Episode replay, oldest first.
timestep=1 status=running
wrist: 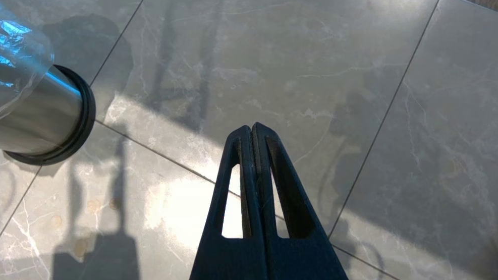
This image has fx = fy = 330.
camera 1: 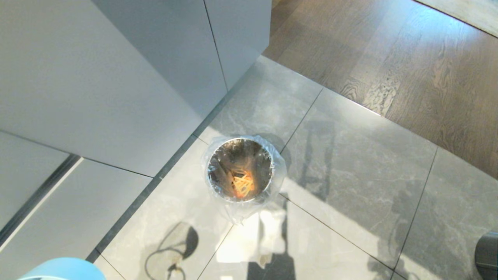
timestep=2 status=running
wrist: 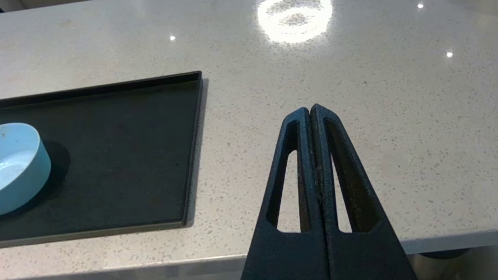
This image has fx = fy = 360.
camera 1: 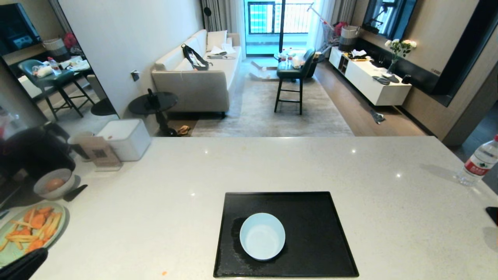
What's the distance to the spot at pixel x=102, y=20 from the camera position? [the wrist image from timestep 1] approximately 0.718 metres
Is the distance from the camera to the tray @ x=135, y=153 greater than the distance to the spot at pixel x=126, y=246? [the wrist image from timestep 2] yes
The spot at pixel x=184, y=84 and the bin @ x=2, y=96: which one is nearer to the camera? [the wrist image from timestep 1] the bin @ x=2, y=96
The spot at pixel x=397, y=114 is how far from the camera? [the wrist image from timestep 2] approximately 0.424 metres
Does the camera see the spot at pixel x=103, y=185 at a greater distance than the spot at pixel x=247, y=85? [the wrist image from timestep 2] no
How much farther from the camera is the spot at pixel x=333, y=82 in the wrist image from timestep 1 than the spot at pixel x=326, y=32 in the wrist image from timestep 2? 0.123 metres
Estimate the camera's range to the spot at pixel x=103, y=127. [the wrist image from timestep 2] approximately 0.501 metres
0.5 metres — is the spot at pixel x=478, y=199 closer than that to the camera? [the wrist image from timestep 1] no
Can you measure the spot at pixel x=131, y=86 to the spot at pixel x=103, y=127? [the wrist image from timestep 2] approximately 0.076 metres
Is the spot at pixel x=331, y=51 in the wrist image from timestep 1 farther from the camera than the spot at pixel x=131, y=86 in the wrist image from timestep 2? yes
